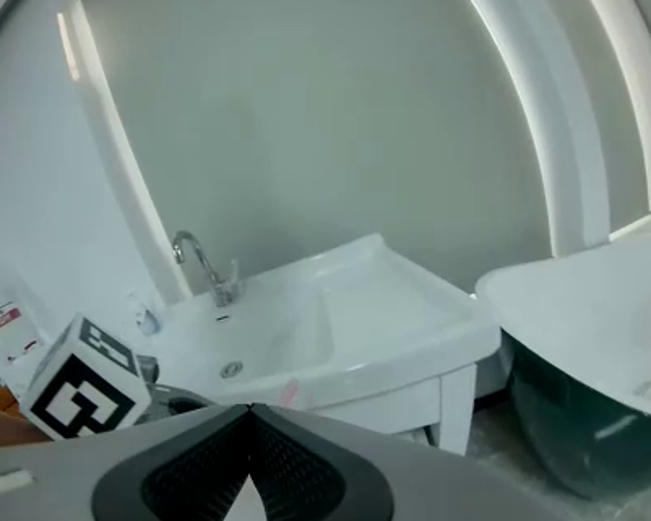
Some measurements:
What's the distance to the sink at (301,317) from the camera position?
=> 0.661 m.
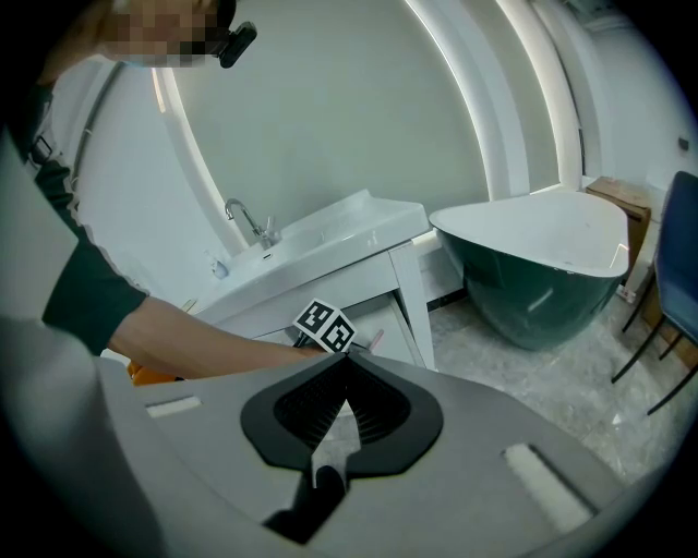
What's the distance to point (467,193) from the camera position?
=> 0.823 m.
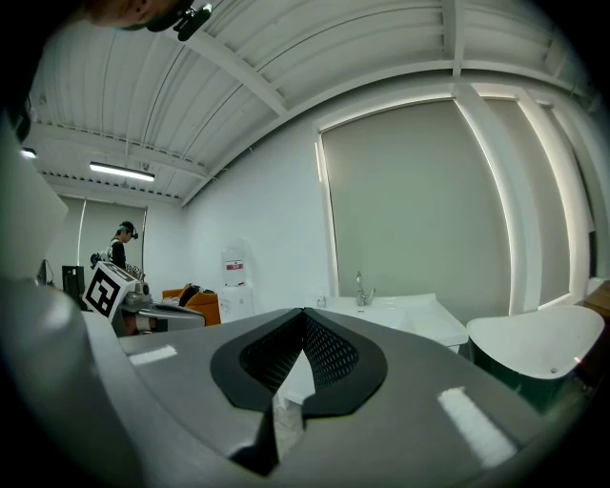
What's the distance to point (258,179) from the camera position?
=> 1.643 m.
